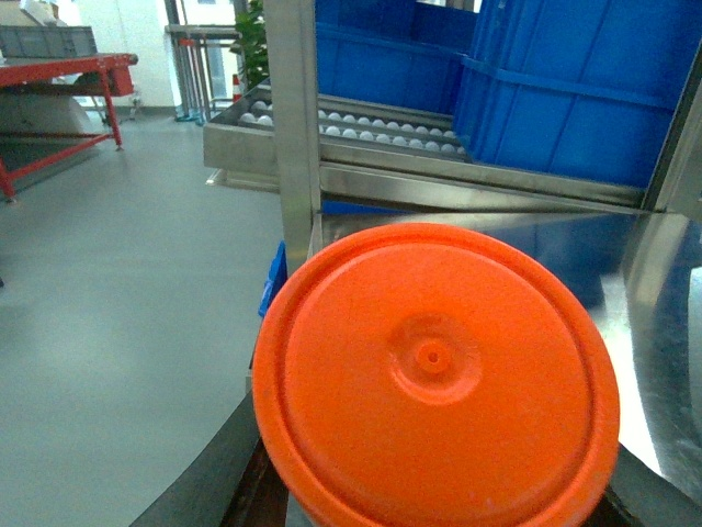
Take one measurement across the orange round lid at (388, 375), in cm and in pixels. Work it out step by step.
Physical size ≈ 5.3 cm
Edges: (253, 375), (613, 375)
Size in pixels = 613 - 253 = 360 px
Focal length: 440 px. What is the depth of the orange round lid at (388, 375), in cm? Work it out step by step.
Depth = focal length · physical size / size in pixels = 440 · 5.3 / 360 = 6.5 cm
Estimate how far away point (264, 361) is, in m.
0.065
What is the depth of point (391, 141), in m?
1.001
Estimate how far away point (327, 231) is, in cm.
67.6
